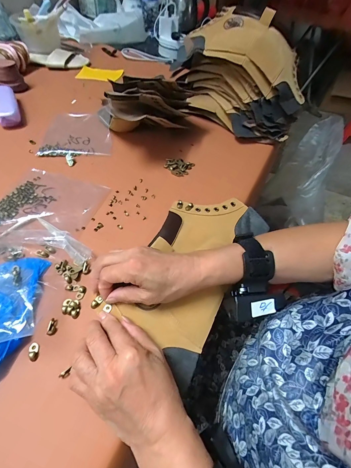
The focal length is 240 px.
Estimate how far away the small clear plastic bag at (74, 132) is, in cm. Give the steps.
Endpoints: (38, 148), (111, 148)
Real span ≈ 15.5 cm
Span in the image = 111 - 38 = 73 px
Distance = focal length × real span / span in the image = 240 × 15.5 / 73 = 51.0 cm
